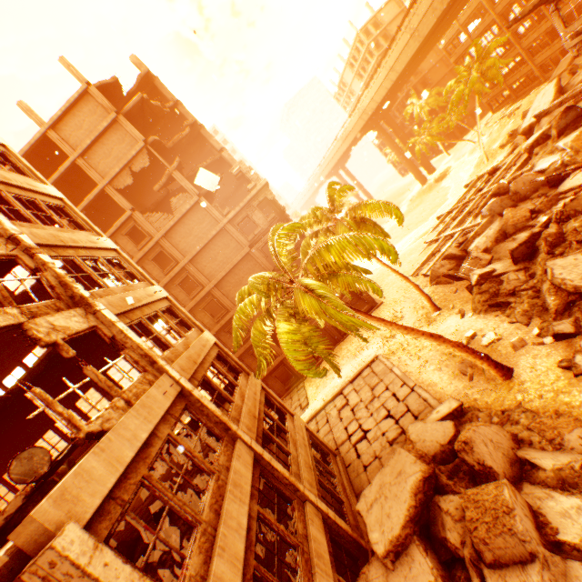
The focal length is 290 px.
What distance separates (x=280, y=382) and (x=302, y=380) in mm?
2115

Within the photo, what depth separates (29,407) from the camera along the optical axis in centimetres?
1088

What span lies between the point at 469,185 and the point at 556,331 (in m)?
28.9

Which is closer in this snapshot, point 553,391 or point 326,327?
point 553,391

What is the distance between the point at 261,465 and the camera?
9023mm

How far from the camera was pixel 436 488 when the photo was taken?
27.8 feet

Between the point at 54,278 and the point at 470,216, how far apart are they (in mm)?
28758

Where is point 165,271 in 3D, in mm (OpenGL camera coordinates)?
(-11266, 1762, -26219)

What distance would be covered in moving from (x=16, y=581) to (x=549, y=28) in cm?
7098

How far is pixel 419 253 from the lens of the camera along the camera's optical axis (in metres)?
30.3

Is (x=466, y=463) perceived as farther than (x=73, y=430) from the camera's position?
Yes

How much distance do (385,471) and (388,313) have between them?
55.2 feet

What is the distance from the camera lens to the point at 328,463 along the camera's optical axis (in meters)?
14.7

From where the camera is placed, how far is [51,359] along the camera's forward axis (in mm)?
8625

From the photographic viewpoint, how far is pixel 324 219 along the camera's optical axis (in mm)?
19594

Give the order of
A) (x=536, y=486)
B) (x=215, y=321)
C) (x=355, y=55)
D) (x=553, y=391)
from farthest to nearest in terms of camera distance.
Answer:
(x=355, y=55) > (x=215, y=321) > (x=553, y=391) > (x=536, y=486)

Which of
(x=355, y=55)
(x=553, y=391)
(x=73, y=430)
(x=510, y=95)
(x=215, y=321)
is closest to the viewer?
(x=73, y=430)

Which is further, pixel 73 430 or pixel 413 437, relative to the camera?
pixel 413 437

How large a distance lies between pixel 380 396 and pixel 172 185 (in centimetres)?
3207

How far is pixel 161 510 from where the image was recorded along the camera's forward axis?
27.3ft

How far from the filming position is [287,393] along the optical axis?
27.8 meters

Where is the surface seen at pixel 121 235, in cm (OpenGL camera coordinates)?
(-1501, 495, -2575)

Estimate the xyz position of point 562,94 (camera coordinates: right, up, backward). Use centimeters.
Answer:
(2307, 1673, -2473)
